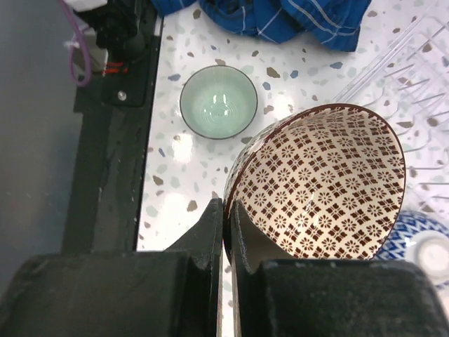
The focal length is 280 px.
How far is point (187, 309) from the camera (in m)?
0.043
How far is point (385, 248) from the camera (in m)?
0.369
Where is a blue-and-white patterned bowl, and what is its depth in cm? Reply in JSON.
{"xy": [418, 239], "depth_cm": 35.3}
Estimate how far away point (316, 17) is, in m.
0.353
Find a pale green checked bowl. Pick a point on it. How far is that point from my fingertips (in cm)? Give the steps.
Where the fingertips would meet: at (227, 206), depth ≈ 14.9 cm
Pale green checked bowl: at (219, 96), depth ≈ 44.5 cm
Forward = object depth − fingertip depth = 44.5 − 14.9 = 29.6 cm
Right of the fingertips ≈ -1.6 cm
Down from the fingertips ≈ -14.1 cm
Straight-line distance = √(forward² + right² + down²) = √(29.6² + (-1.6)² + (-14.1)²) = 32.8 cm
